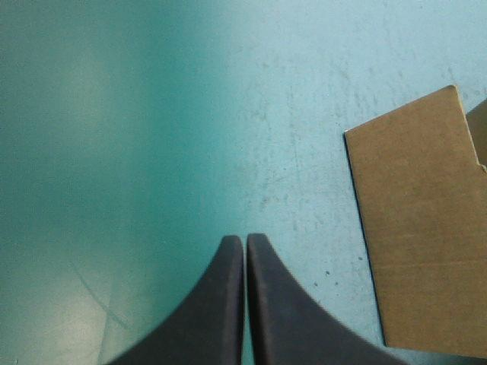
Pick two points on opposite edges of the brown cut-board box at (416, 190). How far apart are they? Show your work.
Actual size ≈ 17.6 cm
Edge pixels: (416, 100), (416, 348)
Apparent size = 348 - 100 = 248 px
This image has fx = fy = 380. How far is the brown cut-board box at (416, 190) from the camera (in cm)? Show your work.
Depth = focal length * actual size / apparent size = 380 * 17.6 / 248 = 27.0 cm
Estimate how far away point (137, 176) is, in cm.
33.1
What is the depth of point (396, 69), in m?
0.36
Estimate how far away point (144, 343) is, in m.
0.07
